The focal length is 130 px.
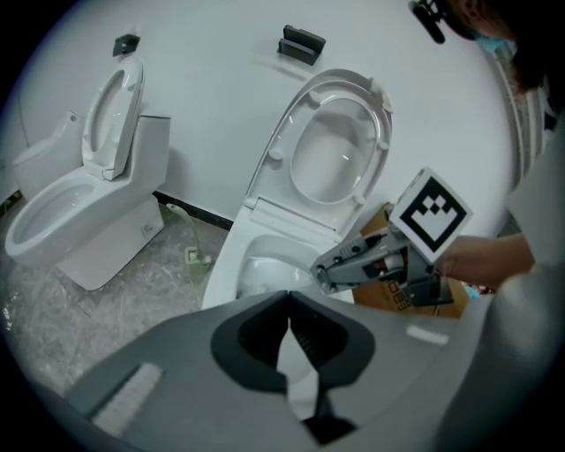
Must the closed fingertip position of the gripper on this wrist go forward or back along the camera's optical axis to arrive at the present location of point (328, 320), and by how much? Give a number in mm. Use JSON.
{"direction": "back", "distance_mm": 49}

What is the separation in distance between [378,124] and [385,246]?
402mm

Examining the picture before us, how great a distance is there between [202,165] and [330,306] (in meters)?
0.81

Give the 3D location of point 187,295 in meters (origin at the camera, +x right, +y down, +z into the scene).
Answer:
(-0.433, 0.312, 0.477)

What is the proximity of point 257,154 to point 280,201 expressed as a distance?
1.113 ft

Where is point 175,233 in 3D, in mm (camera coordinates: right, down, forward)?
(-648, 48, 658)

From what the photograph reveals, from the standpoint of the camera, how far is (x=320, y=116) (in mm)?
341

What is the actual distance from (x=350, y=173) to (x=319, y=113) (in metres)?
0.22

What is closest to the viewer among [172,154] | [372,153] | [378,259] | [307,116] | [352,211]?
[378,259]

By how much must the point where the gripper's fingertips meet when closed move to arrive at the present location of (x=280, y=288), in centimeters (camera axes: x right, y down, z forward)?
(-2.6, 18.7, 37.2)

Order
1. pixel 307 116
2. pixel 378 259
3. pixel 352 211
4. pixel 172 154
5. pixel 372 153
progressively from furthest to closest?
1. pixel 172 154
2. pixel 352 211
3. pixel 372 153
4. pixel 307 116
5. pixel 378 259

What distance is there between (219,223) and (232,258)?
0.66 meters

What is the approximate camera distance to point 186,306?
440 millimetres

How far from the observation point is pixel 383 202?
0.71m

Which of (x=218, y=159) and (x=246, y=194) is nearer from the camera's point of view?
(x=246, y=194)

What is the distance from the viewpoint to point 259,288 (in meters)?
0.45

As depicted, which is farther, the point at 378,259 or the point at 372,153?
the point at 372,153

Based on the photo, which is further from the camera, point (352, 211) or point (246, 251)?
point (352, 211)

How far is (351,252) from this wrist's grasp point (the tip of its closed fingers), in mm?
108

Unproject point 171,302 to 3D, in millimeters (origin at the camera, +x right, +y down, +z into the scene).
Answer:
(-481, 327, 418)

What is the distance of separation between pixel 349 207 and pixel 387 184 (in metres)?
0.47

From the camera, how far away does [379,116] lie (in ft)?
0.94

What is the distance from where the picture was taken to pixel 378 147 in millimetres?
325

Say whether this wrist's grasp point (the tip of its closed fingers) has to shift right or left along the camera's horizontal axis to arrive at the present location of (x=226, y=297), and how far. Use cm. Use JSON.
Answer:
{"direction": "left", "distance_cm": 10.6}

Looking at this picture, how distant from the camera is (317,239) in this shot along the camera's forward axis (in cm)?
42.9

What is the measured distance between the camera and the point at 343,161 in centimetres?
40.4

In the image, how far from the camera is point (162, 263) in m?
0.51
